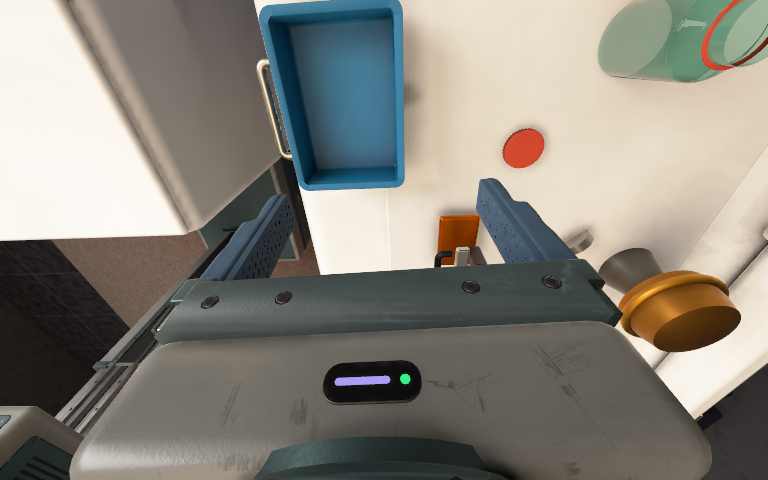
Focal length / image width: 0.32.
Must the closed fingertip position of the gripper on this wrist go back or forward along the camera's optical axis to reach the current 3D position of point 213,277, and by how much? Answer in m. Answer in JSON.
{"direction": "back", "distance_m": 0.060}

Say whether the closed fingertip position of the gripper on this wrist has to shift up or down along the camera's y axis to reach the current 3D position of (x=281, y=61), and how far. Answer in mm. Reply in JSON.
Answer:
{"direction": "up", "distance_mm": 170}

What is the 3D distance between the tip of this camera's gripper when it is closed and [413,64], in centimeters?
26.2

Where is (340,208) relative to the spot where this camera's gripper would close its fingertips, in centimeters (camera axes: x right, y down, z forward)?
(-7.3, -3.0, 29.2)

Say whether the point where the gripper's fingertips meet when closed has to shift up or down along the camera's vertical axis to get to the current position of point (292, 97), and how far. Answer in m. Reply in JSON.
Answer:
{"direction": "up", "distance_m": 0.146}

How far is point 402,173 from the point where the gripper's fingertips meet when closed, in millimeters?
195

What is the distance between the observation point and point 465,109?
361 mm

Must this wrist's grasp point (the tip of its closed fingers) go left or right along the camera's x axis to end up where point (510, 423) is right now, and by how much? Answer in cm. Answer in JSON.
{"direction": "right", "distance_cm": 2.1}

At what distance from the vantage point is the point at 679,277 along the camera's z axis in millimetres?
384

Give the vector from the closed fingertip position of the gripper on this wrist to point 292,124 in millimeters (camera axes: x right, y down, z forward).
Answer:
(-107, -113, 155)

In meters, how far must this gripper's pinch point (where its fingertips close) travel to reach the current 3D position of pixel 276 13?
0.241

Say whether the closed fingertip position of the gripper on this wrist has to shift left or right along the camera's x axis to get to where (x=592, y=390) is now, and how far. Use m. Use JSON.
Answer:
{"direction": "right", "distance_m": 0.037}

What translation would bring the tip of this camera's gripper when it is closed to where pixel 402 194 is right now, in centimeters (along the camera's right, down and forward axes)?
(3.0, -5.0, 26.9)

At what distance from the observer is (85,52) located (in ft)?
1.139

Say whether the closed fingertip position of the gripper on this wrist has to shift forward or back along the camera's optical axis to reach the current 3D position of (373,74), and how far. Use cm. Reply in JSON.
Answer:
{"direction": "forward", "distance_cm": 17.1}

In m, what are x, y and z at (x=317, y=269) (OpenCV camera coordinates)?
(-0.412, 0.183, 1.671)

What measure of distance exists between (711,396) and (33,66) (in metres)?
1.295

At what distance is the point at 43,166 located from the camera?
43.1 centimetres

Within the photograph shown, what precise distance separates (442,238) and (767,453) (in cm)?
130.2

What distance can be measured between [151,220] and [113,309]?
2164 mm
